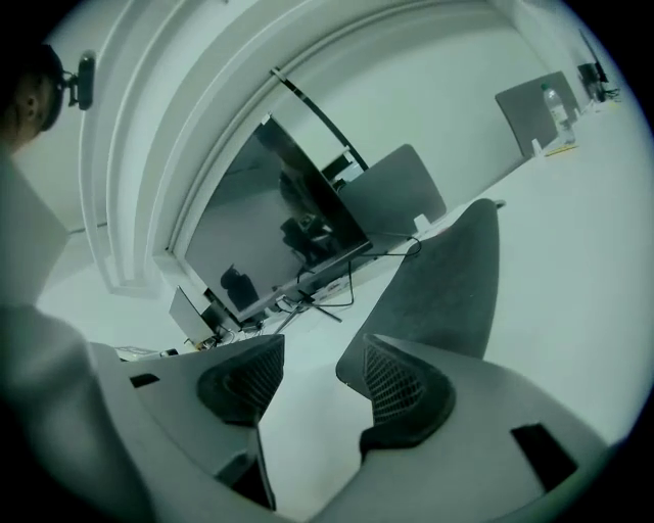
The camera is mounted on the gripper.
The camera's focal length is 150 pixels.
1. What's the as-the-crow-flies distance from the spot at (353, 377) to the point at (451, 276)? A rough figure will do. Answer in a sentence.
My estimate is 23 centimetres.
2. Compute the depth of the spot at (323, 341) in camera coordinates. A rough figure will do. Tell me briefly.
33 centimetres, roughly.
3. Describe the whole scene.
A wide-angle, tilted camera looks past two black gripper fingers with textured pads toward a long white surface in a pale room. A large dark screen with reflections stands on it among cables, with dark grey panels nearby and a clear bottle farther along. Part of a person's head is visible at the upper left.
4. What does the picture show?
A tilted fisheye view of a white room with a long white work surface, grey panels, a large dark screen and two black gripper fingers in the foreground.
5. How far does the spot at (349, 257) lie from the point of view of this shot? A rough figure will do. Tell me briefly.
35 centimetres, roughly.
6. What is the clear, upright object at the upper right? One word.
Bottle
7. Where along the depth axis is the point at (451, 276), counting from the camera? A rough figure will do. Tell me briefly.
Approximately 21 centimetres.
